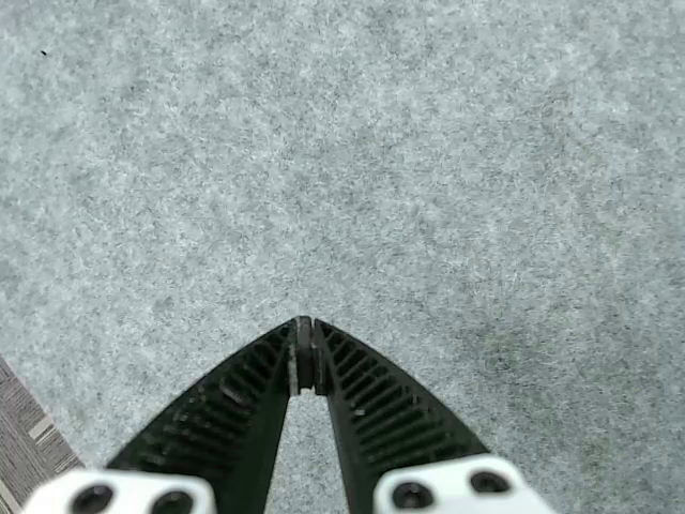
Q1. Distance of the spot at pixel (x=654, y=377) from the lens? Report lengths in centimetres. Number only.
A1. 18.7

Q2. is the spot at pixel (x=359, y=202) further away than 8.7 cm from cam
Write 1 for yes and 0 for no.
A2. 1

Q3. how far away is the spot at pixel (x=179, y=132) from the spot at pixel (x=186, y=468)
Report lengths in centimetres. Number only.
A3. 17.1

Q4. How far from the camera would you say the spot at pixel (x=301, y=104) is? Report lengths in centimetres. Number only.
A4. 21.2

